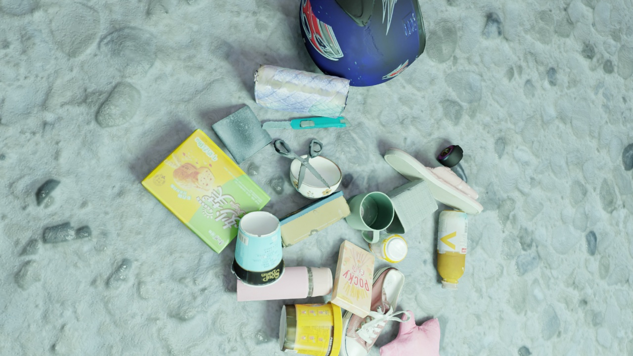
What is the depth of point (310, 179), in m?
0.962
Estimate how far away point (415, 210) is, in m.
1.014
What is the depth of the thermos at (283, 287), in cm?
95.8
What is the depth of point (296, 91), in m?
0.921
